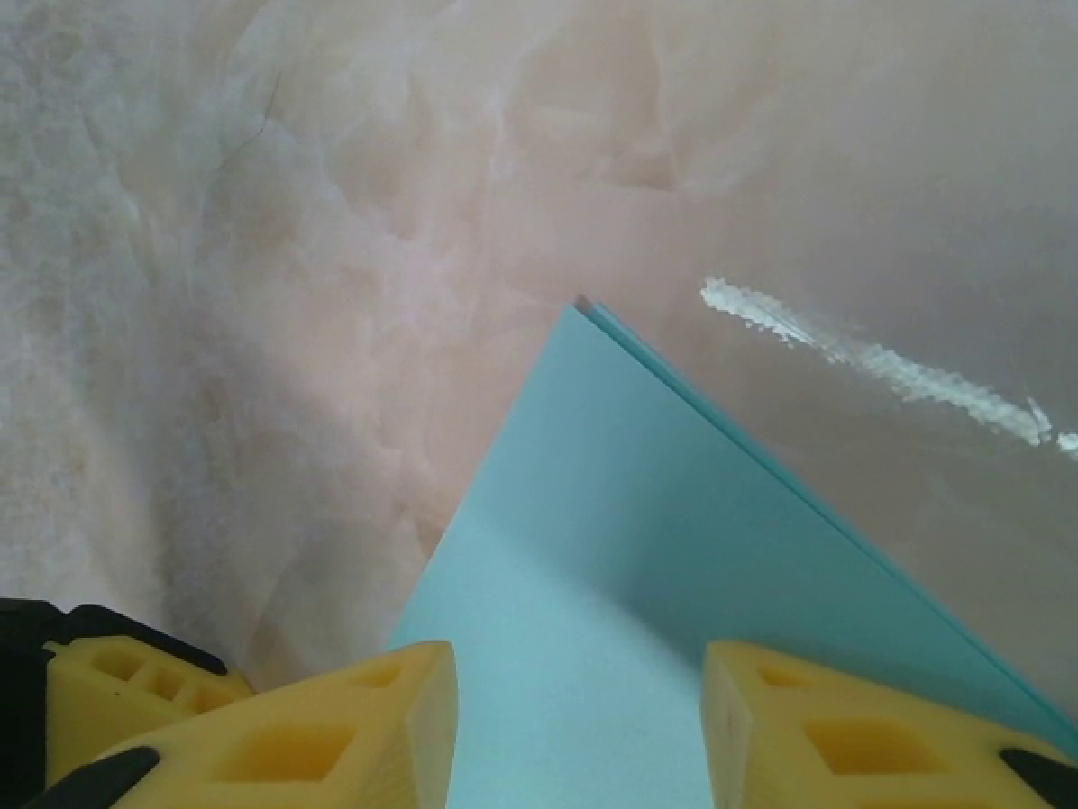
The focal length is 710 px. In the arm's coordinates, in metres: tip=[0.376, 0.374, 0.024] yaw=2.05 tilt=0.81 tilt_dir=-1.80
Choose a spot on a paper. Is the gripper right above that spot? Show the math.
Paper: pixel (626, 534)
Spot straight below the gripper: (639, 650)
Gap right in the image ≈ -0.002 m
Gap up in the image ≈ 0.017 m
Image right, in the arm's axes = (cos(yaw), sin(yaw)) = (cos(2.05), sin(2.05)) = (-0.461, 0.887)
Image up, in the arm's axes = (-sin(yaw), cos(yaw)) = (-0.887, -0.461)
Move = gap right · image right + gap up · image up = -0.002 · (-0.461, 0.887) + 0.017 · (-0.887, -0.461) = (-0.014, -0.010) m
Goal = tip + move = (0.376, 0.374) + (-0.014, -0.010) = (0.362, 0.364) m
Length of the move = √((-0.014)² + (-0.010)²) = 0.017 m
Lined up (within 0.02 m)? 0.017 < 0.02, so yes
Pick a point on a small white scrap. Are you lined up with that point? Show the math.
Small white scrap: pixel (911, 381)
Spot straight below the gripper: (639, 650)
Gap right in the image ≈ 0.039 m
Gap up in the image ≈ 0.037 m
Image right, in the arm's axes = (cos(yaw), sin(yaw)) = (cos(2.05), sin(2.05)) = (-0.461, 0.887)
Image up, in the arm's axes = (-sin(yaw), cos(yaw)) = (-0.887, -0.461)
Move = gap right · image right + gap up · image up = 0.039 · (-0.461, 0.887) + 0.037 · (-0.887, -0.461) = (-0.051, 0.018) m
Goal = tip + move = (0.376, 0.374) + (-0.051, 0.018) = (0.325, 0.392) m
Length of the move = √((-0.051)² + 0.018²) = 0.054 m
Lined up (within 0.02 m)? 0.054 ≥ 0.02, so no
